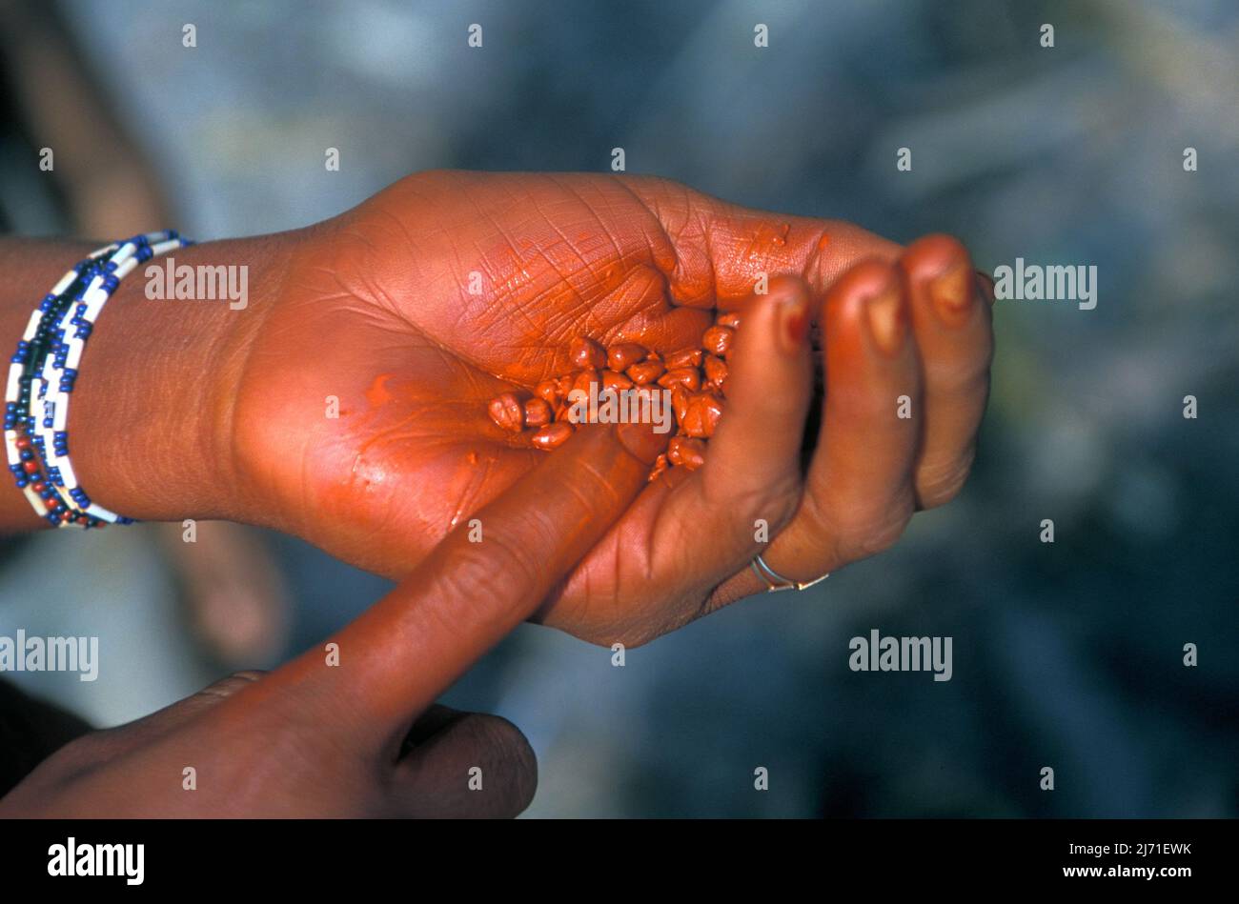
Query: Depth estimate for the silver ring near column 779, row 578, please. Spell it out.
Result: Twenty-six centimetres
